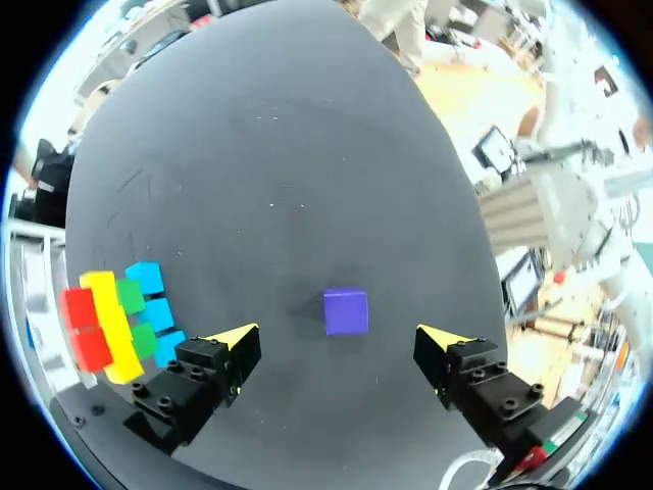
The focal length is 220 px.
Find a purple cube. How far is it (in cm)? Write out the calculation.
Position in the image: (347, 311)
Endpoints: (323, 311), (368, 311)
Size in the image = 368 - 323 = 45 px
Physical size ≈ 3.1 cm
Depth = focal length · physical size / size in the image = 220 · 3.1 / 45 = 15.2 cm
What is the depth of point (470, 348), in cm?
6.6
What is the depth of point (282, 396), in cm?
16.4
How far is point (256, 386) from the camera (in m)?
0.164
